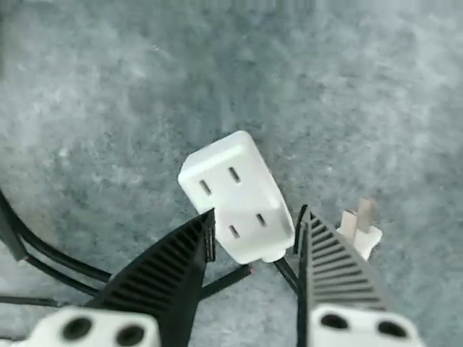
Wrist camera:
Can you tell how far the white outlet socket is from the camera, in cm?
12.0cm
Am I right that the white outlet socket is wider than 1.2cm?
yes
Camera distance of the loose two-prong plug, in cm?
14.2cm
